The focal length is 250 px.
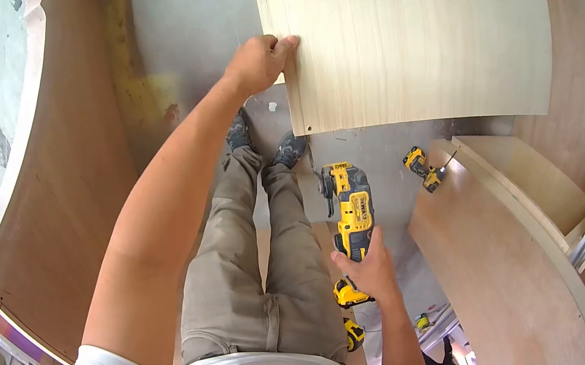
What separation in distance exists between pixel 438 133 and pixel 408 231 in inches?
25.92

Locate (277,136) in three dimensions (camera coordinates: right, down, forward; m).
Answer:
(-0.060, -0.189, 1.014)

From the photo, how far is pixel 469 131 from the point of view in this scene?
1171 millimetres

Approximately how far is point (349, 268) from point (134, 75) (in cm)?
101.8

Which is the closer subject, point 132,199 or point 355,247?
point 132,199

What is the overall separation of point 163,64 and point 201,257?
763 mm

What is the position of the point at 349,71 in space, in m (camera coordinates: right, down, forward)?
(0.099, -0.184, 0.378)

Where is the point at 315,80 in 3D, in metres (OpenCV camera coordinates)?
(0.040, -0.167, 0.381)

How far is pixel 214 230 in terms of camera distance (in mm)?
586

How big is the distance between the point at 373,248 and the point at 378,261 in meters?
0.028

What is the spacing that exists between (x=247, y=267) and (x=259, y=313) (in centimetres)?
12.5

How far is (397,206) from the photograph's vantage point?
1.304 metres

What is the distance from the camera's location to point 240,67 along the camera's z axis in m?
0.285

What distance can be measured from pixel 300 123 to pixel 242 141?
53.4 cm

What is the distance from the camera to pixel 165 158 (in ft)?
0.720

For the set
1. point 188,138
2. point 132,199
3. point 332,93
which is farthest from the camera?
point 332,93

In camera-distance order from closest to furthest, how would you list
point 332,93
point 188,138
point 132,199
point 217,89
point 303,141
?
point 132,199
point 188,138
point 217,89
point 332,93
point 303,141

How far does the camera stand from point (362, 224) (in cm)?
41.9

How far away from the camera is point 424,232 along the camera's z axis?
3.991 ft

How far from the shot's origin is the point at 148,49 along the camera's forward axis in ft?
2.465

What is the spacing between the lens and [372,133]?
107.2 cm

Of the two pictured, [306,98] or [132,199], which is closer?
[132,199]
